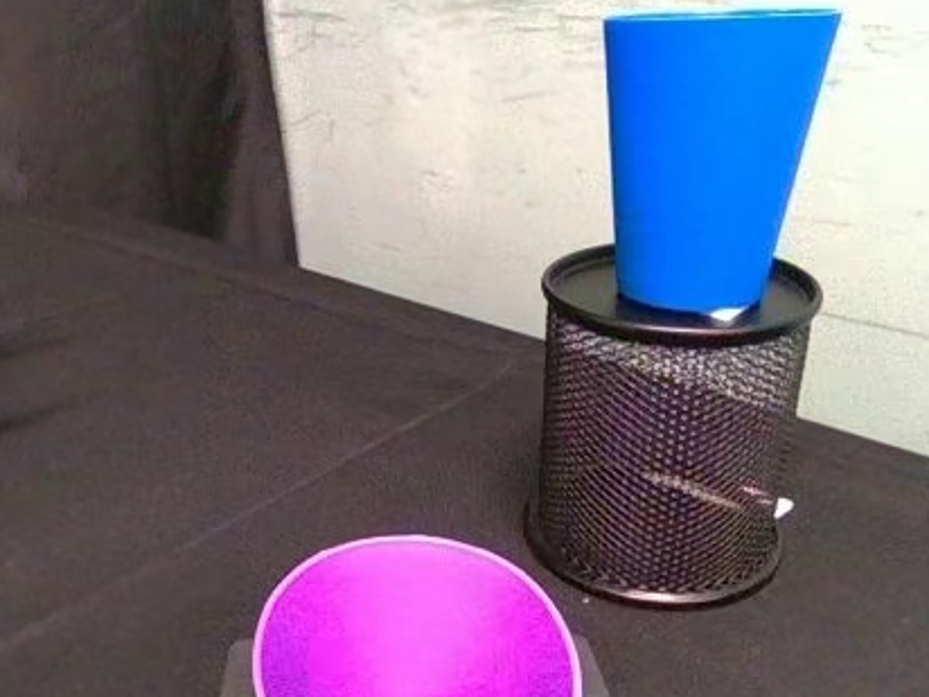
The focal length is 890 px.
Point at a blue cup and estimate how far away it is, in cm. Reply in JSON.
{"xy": [713, 91], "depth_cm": 23.2}
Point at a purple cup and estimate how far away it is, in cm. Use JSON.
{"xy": [418, 668], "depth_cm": 16.6}
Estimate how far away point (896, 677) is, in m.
0.257
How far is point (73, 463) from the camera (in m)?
0.398
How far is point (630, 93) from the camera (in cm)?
24.8
